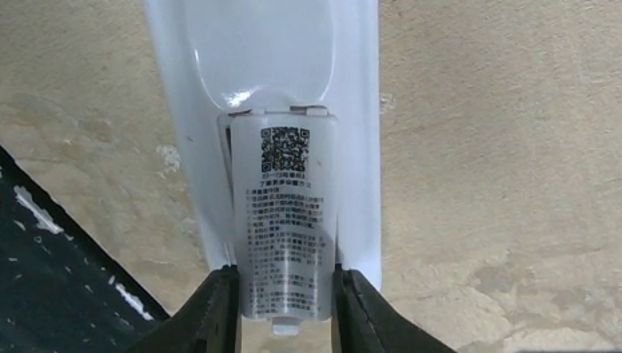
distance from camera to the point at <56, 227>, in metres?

0.171 m or so.

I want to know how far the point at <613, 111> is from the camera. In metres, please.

Maybe 0.155 m.

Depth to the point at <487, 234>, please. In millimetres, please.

Looks like 181 mm.

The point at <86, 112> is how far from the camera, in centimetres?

About 14.9 cm from the camera.

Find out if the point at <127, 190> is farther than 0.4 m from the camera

No.

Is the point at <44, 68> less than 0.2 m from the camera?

Yes.

